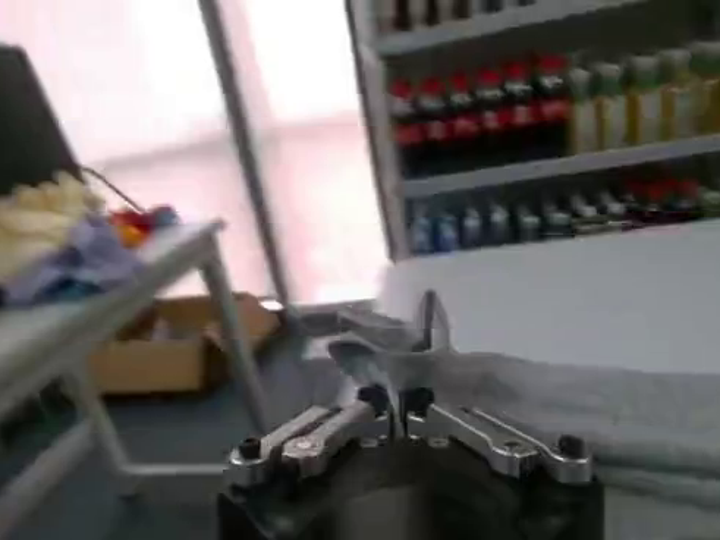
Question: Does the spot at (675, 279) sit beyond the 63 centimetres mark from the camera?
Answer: No

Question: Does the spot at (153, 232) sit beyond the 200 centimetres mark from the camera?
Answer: No

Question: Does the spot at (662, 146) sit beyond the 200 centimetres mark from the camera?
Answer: No

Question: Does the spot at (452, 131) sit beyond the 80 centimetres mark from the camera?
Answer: Yes

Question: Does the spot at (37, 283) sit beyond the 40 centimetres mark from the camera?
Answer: Yes

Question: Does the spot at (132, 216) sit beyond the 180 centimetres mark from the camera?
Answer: No

